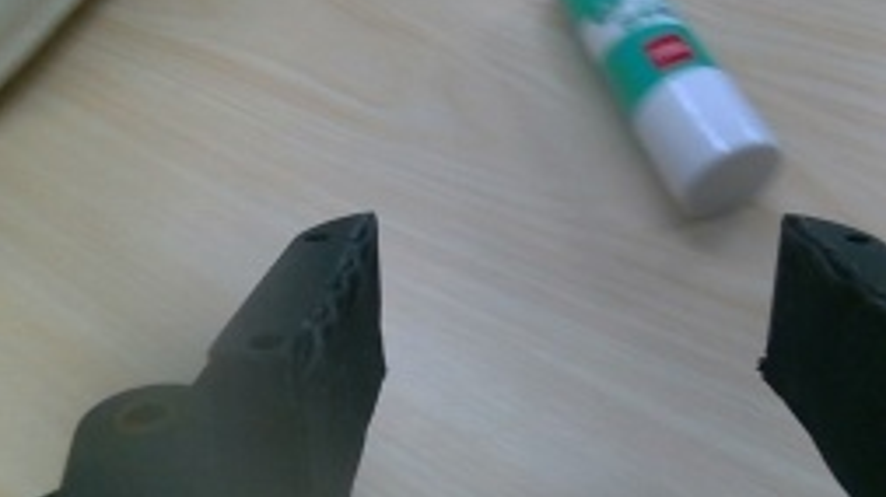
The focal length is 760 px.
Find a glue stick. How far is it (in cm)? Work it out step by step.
Pixel: (705, 134)
Opposite edges: (615, 89), (691, 32)
Size in pixels = sqrt((691 - 615)^2 + (89 - 32)^2) = 95 px
Physical size ≈ 2.3 cm
Depth = focal length * physical size / size in pixels = 760 * 2.3 / 95 = 18.4 cm
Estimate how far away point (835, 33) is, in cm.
22.2
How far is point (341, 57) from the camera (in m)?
0.225
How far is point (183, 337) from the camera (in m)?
0.173
